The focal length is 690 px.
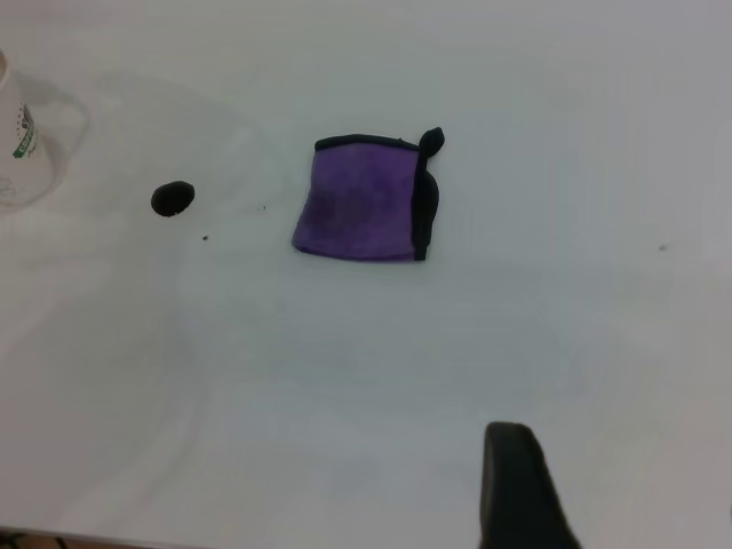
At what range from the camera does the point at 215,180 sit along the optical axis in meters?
0.616

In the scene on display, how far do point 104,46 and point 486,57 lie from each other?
0.366 metres

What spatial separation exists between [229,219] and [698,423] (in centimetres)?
39.3

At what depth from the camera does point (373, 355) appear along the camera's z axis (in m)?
0.523

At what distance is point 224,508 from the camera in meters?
0.472

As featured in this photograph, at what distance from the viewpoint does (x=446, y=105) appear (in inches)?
24.81

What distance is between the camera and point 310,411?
0.504 meters

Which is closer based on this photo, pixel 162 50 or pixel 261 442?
pixel 261 442

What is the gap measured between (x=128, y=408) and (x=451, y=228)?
0.288m

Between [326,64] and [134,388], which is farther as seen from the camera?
[326,64]

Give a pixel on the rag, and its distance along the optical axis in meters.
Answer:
(360,206), 0.587 meters

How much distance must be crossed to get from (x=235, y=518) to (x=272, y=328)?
0.142m

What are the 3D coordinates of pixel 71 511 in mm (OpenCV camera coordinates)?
(-196, 157, 477)

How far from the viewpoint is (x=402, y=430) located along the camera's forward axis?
0.493m

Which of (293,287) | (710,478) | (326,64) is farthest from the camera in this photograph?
(326,64)

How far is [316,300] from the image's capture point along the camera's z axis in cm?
55.0

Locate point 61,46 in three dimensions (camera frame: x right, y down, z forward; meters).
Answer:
(-0.290, -0.228, 0.683)

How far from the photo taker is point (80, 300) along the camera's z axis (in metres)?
0.561
